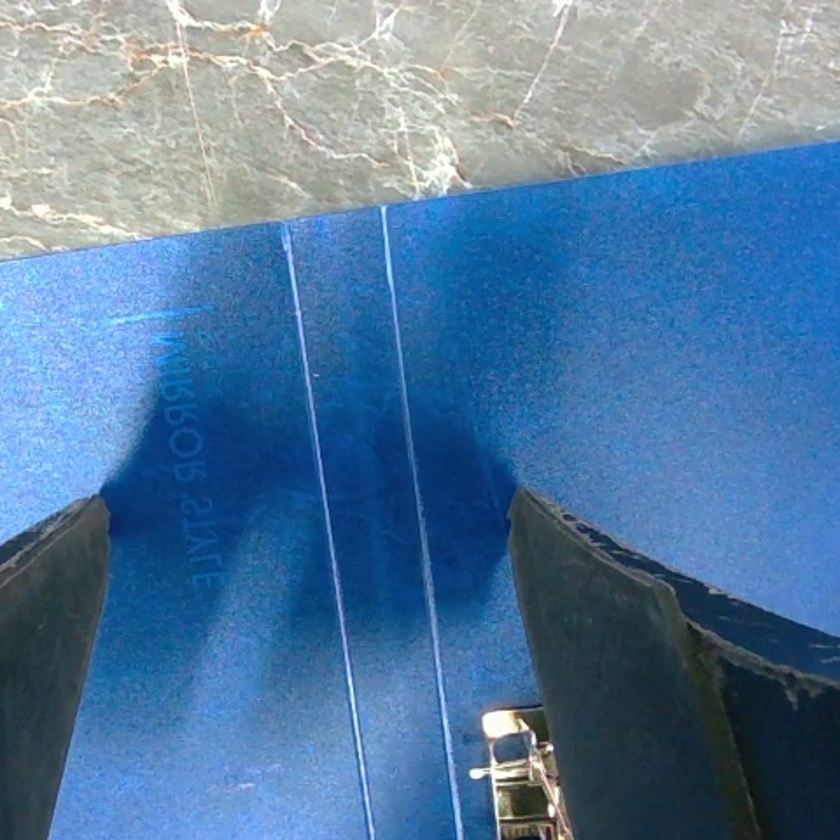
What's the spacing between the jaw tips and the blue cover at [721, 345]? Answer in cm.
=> Roughly 8.4 cm
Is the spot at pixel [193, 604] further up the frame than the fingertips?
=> No
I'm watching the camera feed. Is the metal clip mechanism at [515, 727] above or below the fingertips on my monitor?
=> Below
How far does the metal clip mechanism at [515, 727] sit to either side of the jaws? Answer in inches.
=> Right by 1.6 in
